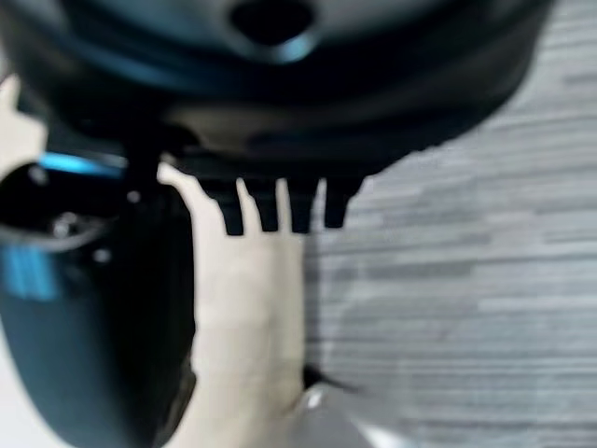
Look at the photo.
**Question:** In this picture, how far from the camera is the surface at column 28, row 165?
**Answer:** 5.3 cm.

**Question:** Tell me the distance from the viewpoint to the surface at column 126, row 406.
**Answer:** 6.2 cm.

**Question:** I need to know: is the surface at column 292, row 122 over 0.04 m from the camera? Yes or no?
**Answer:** Yes.

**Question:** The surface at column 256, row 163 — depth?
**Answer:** 7.0 cm.

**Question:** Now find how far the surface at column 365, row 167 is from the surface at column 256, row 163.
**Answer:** 2.7 cm.

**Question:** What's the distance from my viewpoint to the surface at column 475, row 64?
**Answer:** 4.6 cm.

